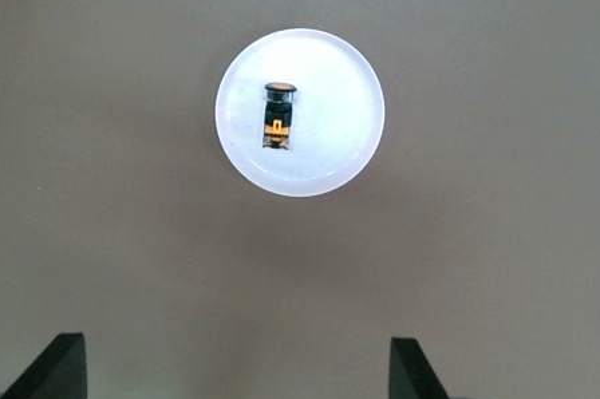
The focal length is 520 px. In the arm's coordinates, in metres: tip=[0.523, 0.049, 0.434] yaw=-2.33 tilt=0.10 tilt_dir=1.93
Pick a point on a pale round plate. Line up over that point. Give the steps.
Pale round plate: at (336, 118)
Going straight down, the gripper lands at: (279, 140)
Offset right in the picture ~ 0.064 m
Offset up in the picture ~ 0.020 m
Picture right, in the arm's axes = (cos(yaw), sin(yaw)) = (cos(-2.33), sin(-2.33)) = (-0.688, -0.725)
Picture up, in the arm's axes = (-sin(yaw), cos(yaw)) = (0.725, -0.688)
Move = offset right * picture right + offset up * picture up = 0.064 * (-0.688, -0.725) + 0.020 * (0.725, -0.688) = (-0.030, -0.060) m
Target = tip + move = (0.523, 0.049) + (-0.030, -0.060) = (0.493, -0.011) m
Distance to move = sqrt((-0.030)**2 + (-0.060)**2) = 0.067 m
Lined up before moving (within 0.02 m)? 0.067 >= 0.02, so no
